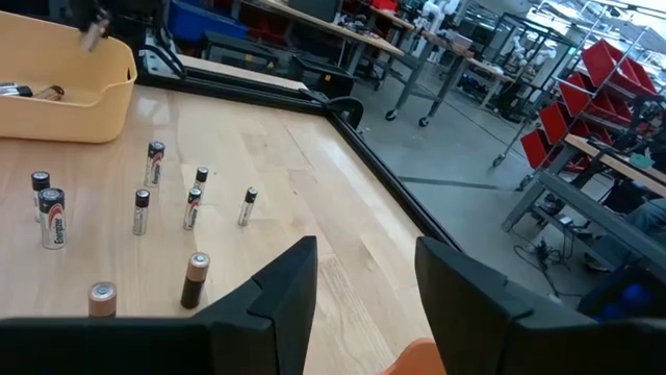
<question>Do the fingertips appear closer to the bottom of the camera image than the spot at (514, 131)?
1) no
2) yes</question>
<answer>2)</answer>
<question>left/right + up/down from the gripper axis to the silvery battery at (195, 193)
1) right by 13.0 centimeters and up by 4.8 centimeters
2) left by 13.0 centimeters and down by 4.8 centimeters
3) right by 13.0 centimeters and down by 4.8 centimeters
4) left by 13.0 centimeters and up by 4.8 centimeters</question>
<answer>2)</answer>
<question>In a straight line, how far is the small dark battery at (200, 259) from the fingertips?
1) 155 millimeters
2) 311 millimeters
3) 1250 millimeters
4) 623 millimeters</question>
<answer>1)</answer>
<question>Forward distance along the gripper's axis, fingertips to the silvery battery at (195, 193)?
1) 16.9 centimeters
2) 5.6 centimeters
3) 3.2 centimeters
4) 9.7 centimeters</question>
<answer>1)</answer>
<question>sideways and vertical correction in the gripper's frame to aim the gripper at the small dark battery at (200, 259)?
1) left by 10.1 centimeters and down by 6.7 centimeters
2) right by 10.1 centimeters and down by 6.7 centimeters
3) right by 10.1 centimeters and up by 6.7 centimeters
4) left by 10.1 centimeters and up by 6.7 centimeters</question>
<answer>1)</answer>
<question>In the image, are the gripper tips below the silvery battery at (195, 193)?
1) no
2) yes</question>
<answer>2)</answer>
